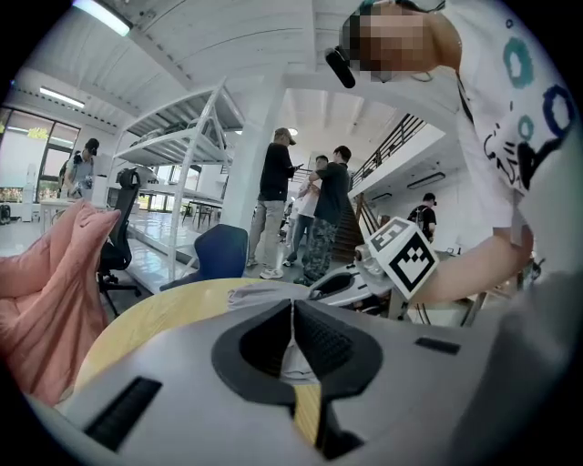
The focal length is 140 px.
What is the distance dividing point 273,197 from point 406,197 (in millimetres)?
4328

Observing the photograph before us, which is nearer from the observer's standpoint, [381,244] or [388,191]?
[381,244]

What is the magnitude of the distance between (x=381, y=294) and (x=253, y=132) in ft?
4.857

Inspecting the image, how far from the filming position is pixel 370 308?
14.9 centimetres

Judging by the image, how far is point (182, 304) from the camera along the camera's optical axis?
0.780 feet

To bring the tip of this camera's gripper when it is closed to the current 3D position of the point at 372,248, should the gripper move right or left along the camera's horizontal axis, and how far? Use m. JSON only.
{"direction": "right", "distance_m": 0.105}

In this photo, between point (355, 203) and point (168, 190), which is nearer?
point (168, 190)

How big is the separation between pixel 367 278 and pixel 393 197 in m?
5.515

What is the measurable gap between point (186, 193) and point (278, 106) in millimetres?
1368

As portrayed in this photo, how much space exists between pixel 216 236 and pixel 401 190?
5168mm

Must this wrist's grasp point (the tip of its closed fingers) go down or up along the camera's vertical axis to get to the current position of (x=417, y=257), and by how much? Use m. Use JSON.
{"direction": "up", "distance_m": 0.026}

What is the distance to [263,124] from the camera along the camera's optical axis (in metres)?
1.098

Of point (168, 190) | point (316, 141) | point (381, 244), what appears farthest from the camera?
point (316, 141)

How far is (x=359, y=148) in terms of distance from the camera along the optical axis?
631.5 cm

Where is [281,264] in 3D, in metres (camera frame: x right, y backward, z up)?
(-0.132, -2.104, -0.513)

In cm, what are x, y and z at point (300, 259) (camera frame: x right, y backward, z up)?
(18.3, -252.0, -52.7)

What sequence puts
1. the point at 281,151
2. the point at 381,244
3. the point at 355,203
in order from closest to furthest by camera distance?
the point at 381,244 < the point at 281,151 < the point at 355,203

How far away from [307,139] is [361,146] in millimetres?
2978

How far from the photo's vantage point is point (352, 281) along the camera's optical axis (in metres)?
0.176

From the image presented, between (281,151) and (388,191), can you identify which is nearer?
(281,151)

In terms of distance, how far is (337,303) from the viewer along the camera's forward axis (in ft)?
0.511

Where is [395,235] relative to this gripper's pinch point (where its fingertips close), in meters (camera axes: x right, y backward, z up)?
(0.121, -0.034, 0.049)

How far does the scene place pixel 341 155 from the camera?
1292 millimetres

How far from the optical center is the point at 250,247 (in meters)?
1.621

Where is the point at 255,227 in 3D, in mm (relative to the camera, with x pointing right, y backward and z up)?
(-407, -1570, 54)

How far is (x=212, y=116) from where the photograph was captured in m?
0.792

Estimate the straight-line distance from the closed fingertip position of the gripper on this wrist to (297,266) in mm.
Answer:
2113
